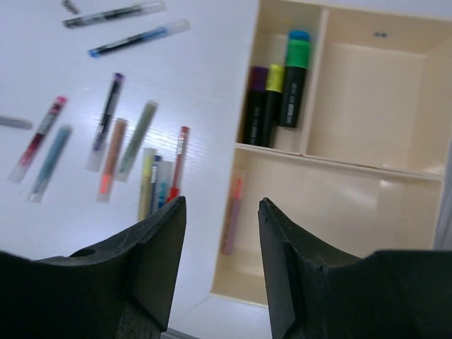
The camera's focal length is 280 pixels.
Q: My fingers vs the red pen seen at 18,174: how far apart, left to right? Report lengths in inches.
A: left 11.9 in
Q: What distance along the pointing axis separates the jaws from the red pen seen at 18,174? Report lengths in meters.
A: 0.162 m
